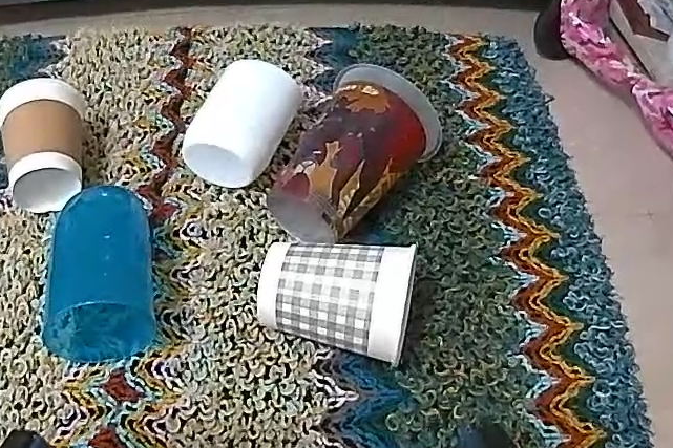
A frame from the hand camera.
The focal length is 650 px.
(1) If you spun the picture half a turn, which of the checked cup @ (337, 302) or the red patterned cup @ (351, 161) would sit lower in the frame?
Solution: The red patterned cup.
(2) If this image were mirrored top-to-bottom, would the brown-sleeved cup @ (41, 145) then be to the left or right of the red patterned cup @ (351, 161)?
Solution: Left.
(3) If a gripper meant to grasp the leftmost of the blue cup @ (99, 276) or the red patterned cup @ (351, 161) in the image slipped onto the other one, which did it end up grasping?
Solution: The red patterned cup.
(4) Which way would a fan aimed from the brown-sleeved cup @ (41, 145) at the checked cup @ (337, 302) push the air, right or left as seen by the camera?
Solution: Right.
